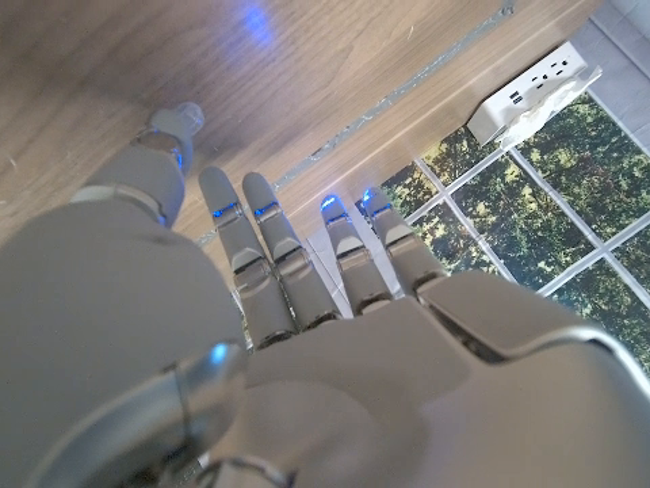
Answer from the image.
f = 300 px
Can you tell how far pixel <306, 35> is from the camera (inches)?

5.8

Can you tell how far pixel <266, 297> is from the camera (inches)?

4.5

Can you tell how far pixel <435, 204> is from the camera (inches)?

19.7

Can you tell how far pixel <577, 236> is from the camera (inches)?

18.1

Can you tell how far pixel <555, 153> is from the camera (inches)?

19.1

Can you tell how far pixel <354, 148> is from the camera (inches)?

11.9

is pixel <350, 58> further away than 4in from cam

yes

How distant is pixel <555, 153> from pixel <306, 35> (inches)?

19.8

